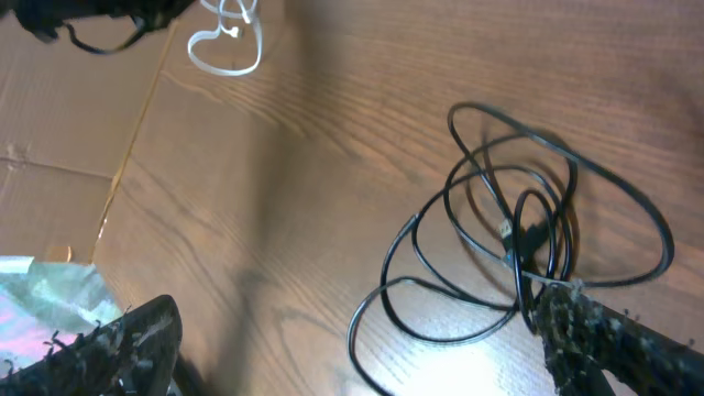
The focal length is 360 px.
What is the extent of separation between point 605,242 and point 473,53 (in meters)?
0.20

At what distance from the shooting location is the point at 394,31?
40.5 cm

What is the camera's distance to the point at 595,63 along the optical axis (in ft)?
0.92

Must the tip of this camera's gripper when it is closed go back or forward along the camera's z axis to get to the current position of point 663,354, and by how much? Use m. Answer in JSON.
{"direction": "back", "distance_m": 0.031}

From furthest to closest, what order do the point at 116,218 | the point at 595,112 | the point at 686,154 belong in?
the point at 116,218 → the point at 595,112 → the point at 686,154

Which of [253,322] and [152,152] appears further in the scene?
[152,152]

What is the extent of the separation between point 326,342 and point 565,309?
0.34 metres

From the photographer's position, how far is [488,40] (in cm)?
33.6

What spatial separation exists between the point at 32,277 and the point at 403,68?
88.5cm

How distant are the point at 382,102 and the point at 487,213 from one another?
170mm

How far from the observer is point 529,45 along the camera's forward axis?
31.3 centimetres

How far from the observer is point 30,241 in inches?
28.79

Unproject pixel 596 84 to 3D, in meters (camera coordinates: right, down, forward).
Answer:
(0.194, -0.088, 0.276)

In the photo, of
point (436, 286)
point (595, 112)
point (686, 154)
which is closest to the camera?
point (686, 154)

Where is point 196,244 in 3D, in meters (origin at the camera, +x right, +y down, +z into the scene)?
(-0.243, 0.077, 0.569)

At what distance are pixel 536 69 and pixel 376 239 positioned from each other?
0.21 metres

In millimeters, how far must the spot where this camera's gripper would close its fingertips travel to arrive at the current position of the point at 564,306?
54

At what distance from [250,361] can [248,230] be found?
0.17 meters

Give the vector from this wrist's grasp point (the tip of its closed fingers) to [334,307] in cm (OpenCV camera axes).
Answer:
(-1.5, 8.6, 29.4)

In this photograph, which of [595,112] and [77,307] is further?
[77,307]

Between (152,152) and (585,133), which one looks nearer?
(585,133)

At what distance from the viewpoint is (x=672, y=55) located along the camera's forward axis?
0.25 metres

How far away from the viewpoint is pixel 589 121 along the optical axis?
0.28 m

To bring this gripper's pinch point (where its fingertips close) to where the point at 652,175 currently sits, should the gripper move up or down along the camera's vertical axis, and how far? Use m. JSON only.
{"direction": "up", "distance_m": 0.050}

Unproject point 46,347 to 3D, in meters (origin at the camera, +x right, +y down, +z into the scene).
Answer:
(-0.713, 0.356, 0.835)

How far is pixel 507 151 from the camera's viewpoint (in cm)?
30.9

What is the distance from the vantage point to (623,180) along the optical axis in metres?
0.26
